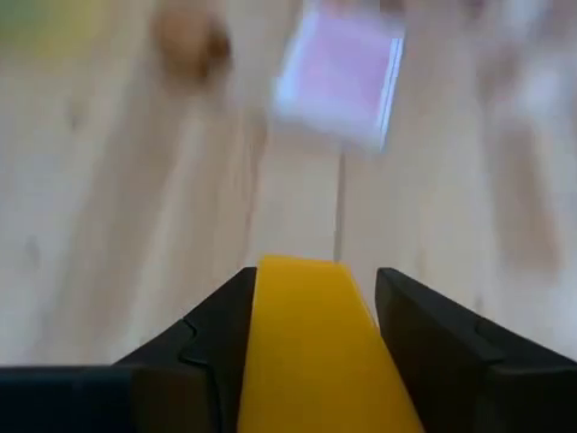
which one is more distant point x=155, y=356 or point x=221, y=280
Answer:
point x=221, y=280
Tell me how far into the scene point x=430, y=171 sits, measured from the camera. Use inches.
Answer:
roughly 9.0 inches
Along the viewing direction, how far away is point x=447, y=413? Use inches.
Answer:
roughly 2.8 inches
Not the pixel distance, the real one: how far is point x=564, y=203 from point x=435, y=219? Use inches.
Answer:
roughly 3.5 inches
